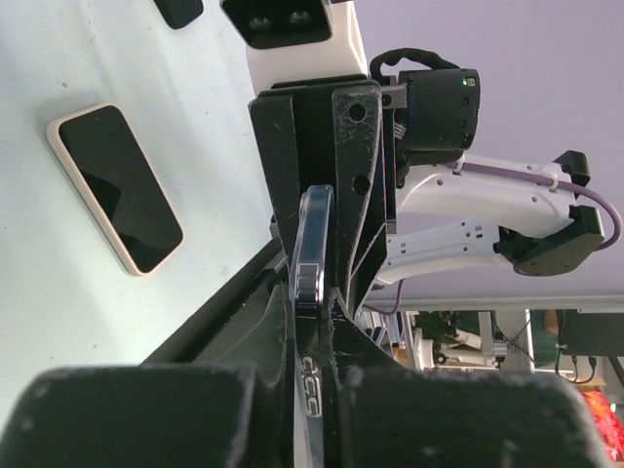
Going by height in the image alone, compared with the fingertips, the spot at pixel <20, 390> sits lower.
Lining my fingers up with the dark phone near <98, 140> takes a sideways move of 182 millimeters to the left.
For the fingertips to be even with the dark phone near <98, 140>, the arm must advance 188 millimeters.
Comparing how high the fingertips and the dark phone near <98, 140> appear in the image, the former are lower.
